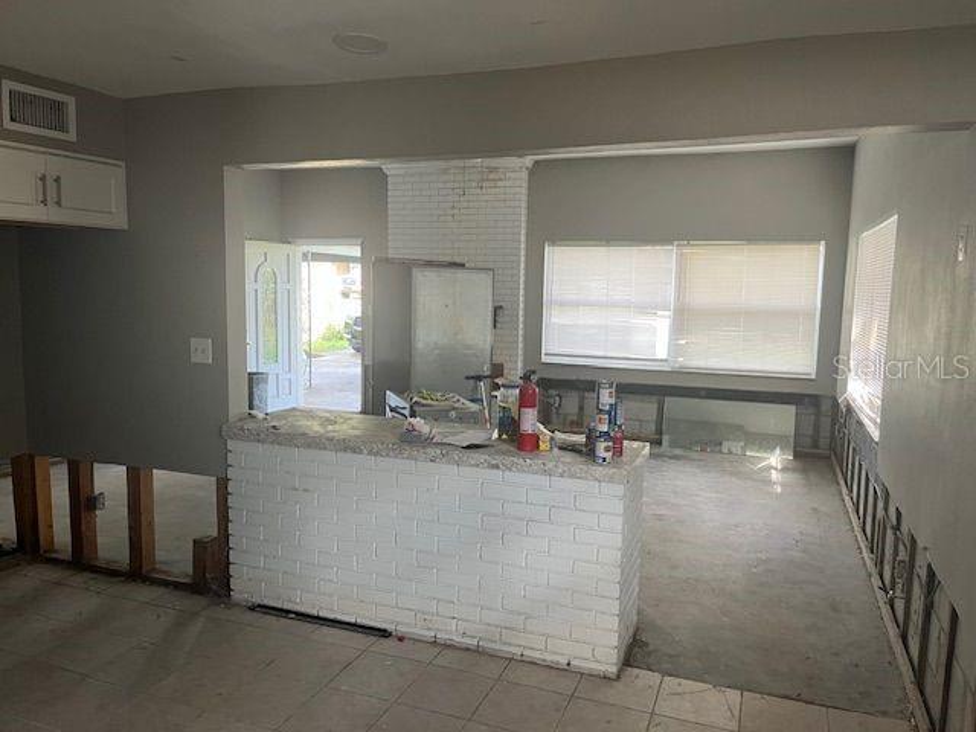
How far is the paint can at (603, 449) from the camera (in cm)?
281.6
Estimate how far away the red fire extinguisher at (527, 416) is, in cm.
298.2
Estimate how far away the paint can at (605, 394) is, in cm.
287.7
